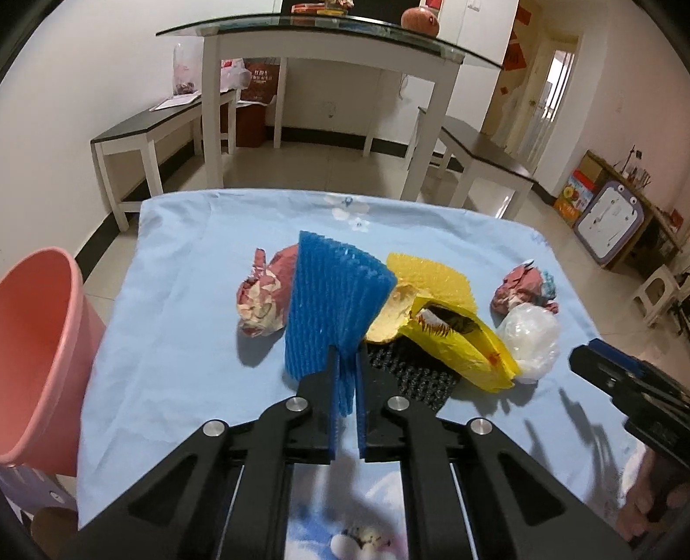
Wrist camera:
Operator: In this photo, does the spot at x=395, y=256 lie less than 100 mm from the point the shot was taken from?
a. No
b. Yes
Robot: a.
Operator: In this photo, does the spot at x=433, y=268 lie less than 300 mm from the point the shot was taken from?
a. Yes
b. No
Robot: a.
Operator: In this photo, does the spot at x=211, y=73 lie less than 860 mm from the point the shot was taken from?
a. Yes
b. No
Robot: a.
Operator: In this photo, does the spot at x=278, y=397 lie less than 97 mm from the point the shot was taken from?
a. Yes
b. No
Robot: b.
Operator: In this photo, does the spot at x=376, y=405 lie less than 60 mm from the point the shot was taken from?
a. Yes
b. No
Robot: b.
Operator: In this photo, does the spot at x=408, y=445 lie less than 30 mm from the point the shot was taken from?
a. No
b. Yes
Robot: a.
